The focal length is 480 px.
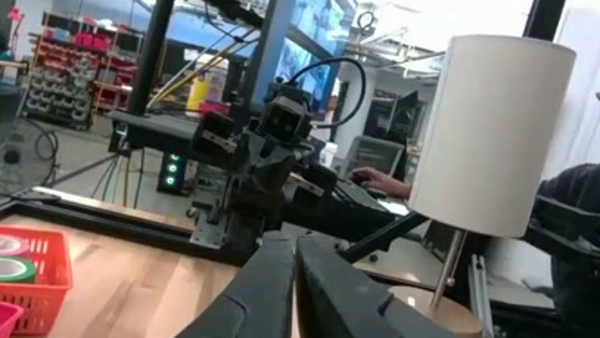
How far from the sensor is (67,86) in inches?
165.07

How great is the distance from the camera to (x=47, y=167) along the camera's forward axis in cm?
326.3

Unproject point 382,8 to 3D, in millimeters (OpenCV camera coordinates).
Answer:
(778, -1545, 4704)

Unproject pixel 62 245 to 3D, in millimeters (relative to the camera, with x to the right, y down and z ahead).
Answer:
(-290, 94, 555)

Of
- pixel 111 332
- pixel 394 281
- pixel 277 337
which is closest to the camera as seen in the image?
pixel 277 337

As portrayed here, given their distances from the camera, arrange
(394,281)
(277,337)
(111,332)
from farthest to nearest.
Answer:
(394,281)
(111,332)
(277,337)

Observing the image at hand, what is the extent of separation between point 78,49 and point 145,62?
3.513m

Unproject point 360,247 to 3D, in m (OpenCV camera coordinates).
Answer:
(0.106, 0.141, 0.877)

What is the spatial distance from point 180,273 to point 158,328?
0.172m

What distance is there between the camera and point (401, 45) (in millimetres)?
4757

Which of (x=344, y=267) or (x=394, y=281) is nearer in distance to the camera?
(x=344, y=267)

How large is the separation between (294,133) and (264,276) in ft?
1.818

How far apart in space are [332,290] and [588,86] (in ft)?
14.387

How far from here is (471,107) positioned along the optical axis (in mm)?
713

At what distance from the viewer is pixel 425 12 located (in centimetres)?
467.7

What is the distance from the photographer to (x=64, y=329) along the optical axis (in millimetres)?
494

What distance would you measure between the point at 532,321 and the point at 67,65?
4.350 m

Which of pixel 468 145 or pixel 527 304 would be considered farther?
pixel 527 304

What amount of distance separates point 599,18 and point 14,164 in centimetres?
444.9

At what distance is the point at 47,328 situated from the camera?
1.558 feet

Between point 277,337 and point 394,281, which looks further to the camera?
point 394,281

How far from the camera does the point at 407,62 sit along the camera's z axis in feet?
15.603

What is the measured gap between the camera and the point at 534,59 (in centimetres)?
68.4
